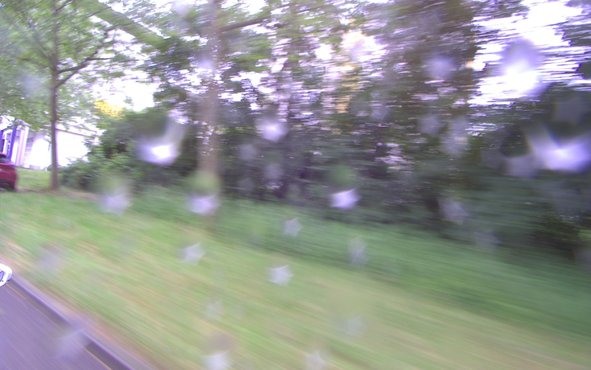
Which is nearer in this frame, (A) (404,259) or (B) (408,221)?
(A) (404,259)

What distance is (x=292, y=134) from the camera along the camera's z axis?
1282 cm

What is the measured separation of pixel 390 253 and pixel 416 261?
71cm

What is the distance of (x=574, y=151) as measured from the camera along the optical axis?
259 inches

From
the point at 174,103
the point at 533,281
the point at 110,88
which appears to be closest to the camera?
the point at 533,281

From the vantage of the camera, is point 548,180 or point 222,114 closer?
point 548,180

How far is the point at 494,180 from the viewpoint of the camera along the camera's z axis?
7282mm

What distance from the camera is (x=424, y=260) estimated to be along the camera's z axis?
610cm

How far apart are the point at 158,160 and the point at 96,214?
27.0ft

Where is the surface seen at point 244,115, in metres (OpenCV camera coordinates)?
(-2.13, -3.04, 12.37)

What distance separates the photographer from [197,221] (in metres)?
7.67

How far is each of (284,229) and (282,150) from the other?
6.31 m

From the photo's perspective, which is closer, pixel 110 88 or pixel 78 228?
pixel 78 228

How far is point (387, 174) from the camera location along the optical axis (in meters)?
13.6

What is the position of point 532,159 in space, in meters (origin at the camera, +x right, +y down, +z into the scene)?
(6.39, -0.87, 8.22)

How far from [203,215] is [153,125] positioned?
11342 millimetres

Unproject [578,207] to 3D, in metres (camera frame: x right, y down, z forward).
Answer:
(5.88, 0.30, 6.35)

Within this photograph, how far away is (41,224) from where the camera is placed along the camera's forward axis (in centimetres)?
574

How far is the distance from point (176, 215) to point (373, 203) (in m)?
6.23

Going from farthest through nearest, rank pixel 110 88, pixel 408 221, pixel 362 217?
pixel 110 88 > pixel 408 221 > pixel 362 217

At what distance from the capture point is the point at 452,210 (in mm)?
11576

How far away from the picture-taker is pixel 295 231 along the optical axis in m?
6.56

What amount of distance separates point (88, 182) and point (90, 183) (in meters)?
0.27
